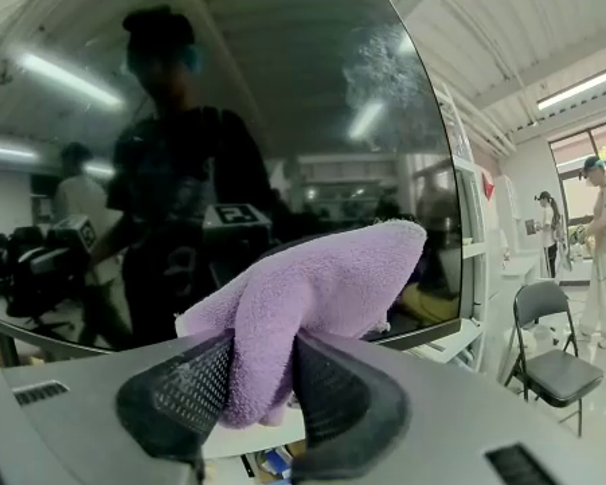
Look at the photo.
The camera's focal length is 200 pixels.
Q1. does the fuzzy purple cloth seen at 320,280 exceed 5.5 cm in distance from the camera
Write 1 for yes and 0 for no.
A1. 1

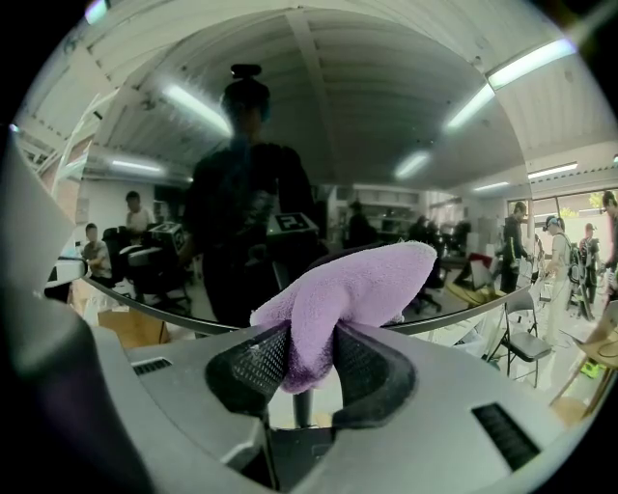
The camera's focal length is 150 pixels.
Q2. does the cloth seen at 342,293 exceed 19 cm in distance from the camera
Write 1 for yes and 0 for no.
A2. 0

